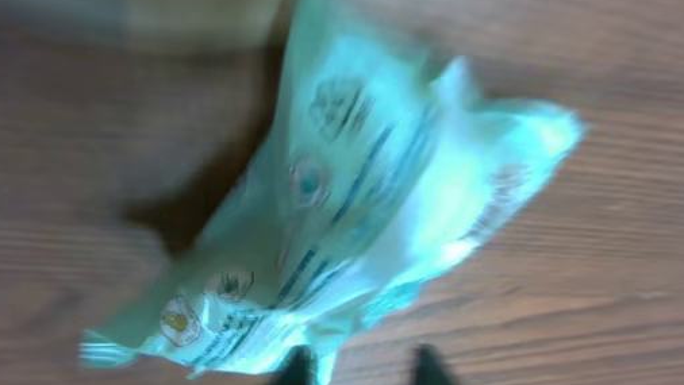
<question>Please report the distance between the lens and pixel (276, 107). Round it.</question>
<answer>5 inches.</answer>
<question>How far does the camera sit from pixel (95, 62)? Round it.</question>
<answer>5 inches.</answer>
<question>In this image, is pixel (319, 87) over 2.8 inches away from the camera?</question>
<answer>Yes.</answer>
